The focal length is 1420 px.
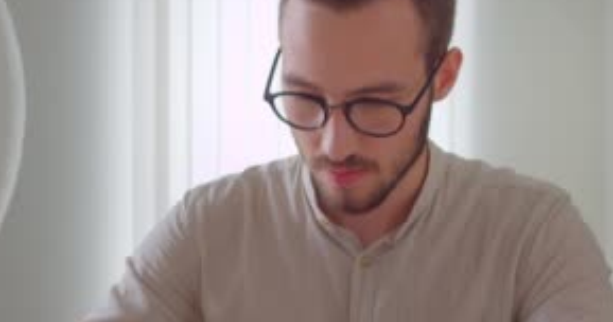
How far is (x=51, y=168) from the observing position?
3.65 meters

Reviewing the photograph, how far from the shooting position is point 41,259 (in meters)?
3.63

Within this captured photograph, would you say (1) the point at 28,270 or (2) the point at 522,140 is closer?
(1) the point at 28,270

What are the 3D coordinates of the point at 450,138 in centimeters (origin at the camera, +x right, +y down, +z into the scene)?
(43, -7, 426)

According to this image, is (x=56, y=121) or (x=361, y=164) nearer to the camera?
(x=361, y=164)

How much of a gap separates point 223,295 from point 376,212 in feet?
0.78

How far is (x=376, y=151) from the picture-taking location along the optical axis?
5.75 ft

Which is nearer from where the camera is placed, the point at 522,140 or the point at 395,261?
the point at 395,261

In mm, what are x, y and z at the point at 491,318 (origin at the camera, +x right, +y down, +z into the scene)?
(240, 206, 1843)

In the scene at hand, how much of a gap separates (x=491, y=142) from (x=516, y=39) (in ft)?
1.13

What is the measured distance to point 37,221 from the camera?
3.63m

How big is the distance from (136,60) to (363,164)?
6.82 feet

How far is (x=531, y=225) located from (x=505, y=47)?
8.63 ft

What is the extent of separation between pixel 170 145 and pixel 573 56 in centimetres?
145

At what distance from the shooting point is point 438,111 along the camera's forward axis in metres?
4.22

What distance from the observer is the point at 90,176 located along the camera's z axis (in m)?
3.70

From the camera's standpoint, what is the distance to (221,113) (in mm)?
3843

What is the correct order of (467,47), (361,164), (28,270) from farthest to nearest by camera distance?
(467,47), (28,270), (361,164)

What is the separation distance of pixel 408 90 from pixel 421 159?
0.19m

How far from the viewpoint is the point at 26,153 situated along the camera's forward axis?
362cm

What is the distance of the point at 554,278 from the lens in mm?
1790

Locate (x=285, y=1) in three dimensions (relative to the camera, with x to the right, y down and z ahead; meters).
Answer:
(-0.03, -0.20, 1.79)

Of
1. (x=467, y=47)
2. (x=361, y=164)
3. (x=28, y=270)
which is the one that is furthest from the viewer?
(x=467, y=47)
